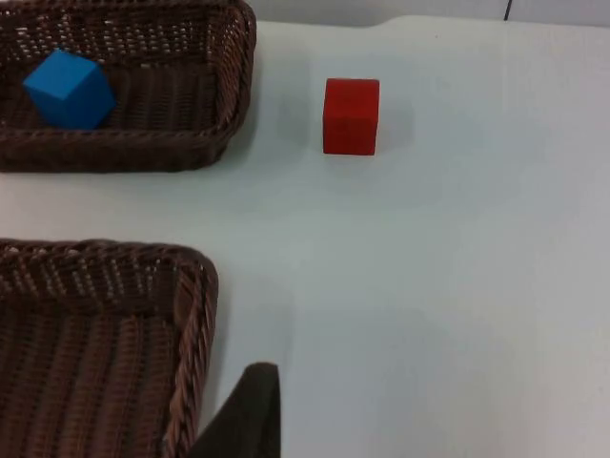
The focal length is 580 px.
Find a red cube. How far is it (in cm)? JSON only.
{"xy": [353, 99], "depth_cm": 52.1}
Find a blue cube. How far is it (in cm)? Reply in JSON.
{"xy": [69, 90], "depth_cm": 51.3}
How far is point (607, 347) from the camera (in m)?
0.433
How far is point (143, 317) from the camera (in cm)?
45.1
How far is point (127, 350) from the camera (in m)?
0.437
